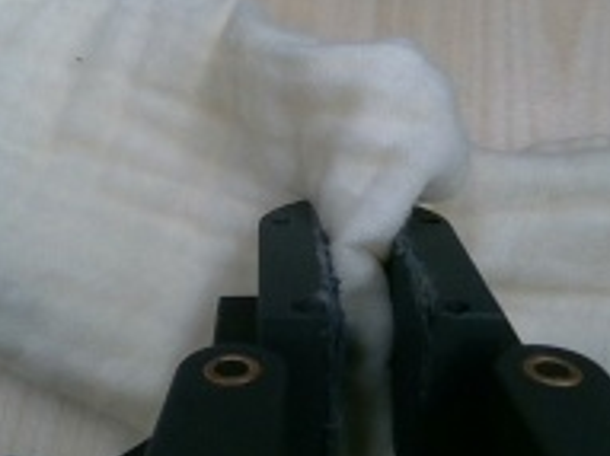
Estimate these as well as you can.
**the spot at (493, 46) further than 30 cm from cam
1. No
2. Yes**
1. No

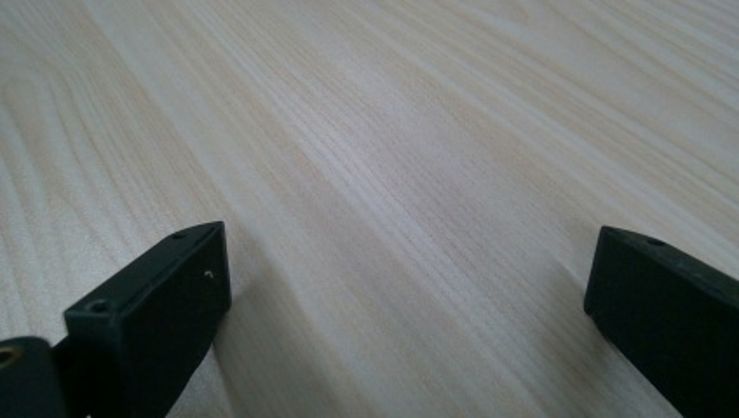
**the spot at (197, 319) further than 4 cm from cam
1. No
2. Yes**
2. Yes

